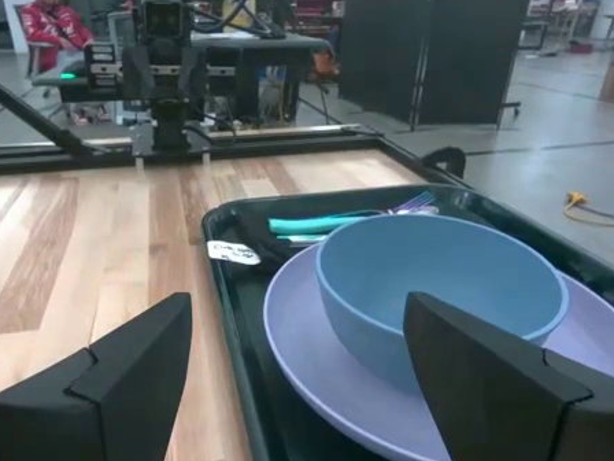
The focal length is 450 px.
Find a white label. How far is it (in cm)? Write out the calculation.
Location: (232, 251)
Edge pixels: (208, 248), (258, 257)
Apparent span = √((258 - 208)² + (257 - 248)²) = 51 px
Actual span ≈ 4.9 cm
Depth = focal length × actual span / apparent span = 450 × 4.9 / 51 = 43.2 cm
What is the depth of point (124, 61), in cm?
53.9
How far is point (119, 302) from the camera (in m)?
0.389
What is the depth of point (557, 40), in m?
5.011
